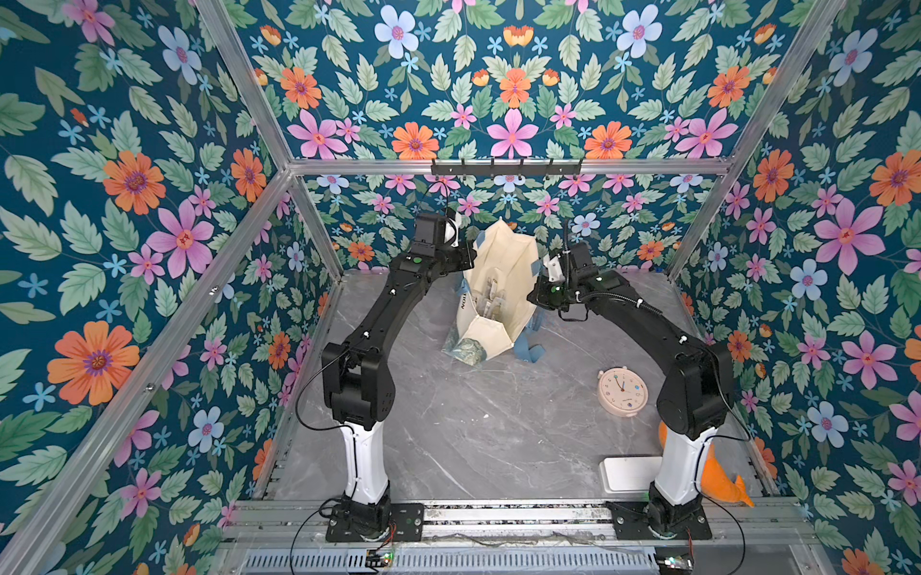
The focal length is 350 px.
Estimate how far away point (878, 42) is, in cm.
60.9
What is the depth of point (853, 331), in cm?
66.2
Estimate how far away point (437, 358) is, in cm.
101.9
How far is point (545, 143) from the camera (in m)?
0.916
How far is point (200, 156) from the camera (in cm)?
69.5
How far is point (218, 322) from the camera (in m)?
0.748
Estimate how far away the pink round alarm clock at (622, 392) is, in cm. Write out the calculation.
True span ≈ 13.1 cm
Opposite edges: (622, 367), (622, 416)
Apparent span = 416 - 367 = 49 px
Depth = focal length * true span / apparent span = 350 * 13.1 / 49 = 93.6 cm
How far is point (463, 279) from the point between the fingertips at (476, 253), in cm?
9.6
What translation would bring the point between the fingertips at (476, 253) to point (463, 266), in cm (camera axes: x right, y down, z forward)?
-2.6, 4.3, -9.1
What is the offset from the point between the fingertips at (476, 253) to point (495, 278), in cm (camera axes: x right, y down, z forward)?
5.5, 4.7, 21.9
